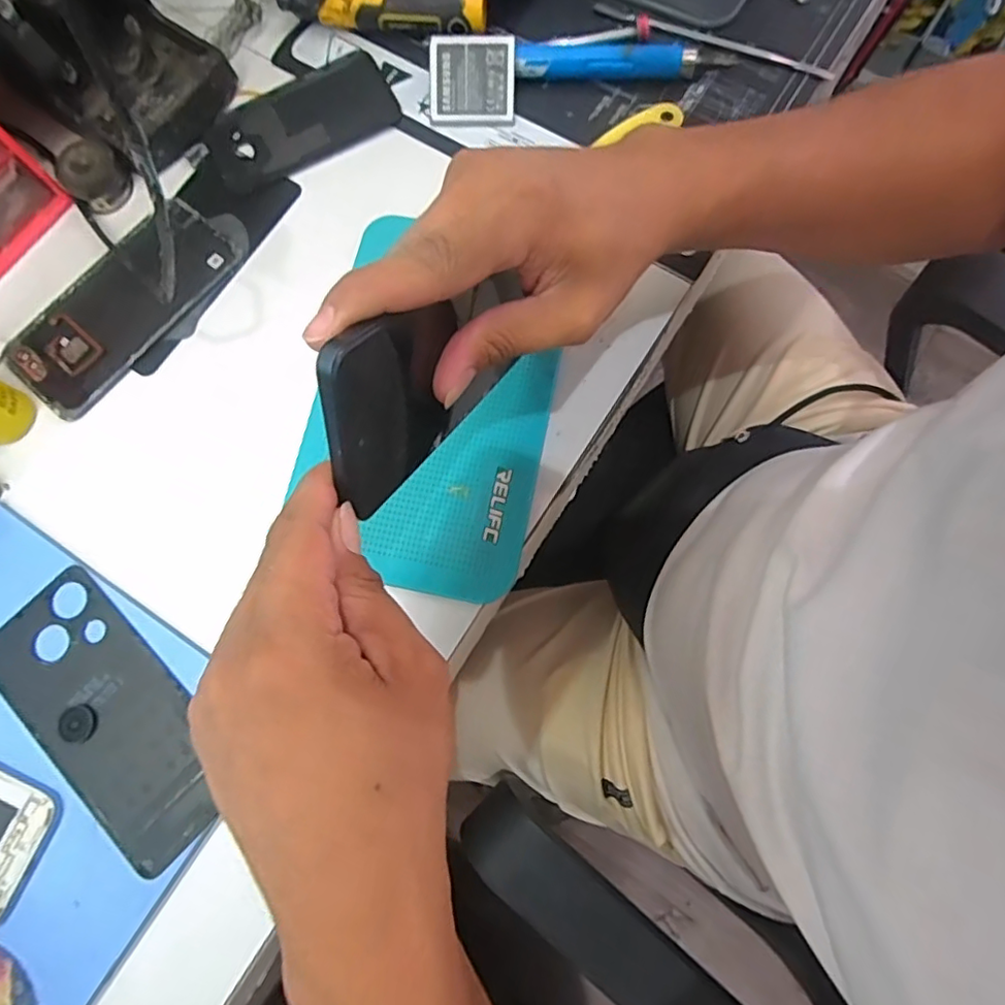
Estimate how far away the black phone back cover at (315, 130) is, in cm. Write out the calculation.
Endpoints: (213, 167), (388, 85)
True size ≈ 13.2 cm
Apparent size = √((388 - 213)² + (167 - 85)²) = 193 px
Focal length ≈ 590 px
Distance = focal length · true size / apparent size = 590 · 13.2 / 193 = 40.4 cm
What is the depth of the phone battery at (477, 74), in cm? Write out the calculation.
Endpoints: (470, 35), (470, 125)
True size ≈ 6.0 cm
Apparent size = 125 - 35 = 90 px
Distance = focal length · true size / apparent size = 590 · 6.0 / 90 = 39.3 cm
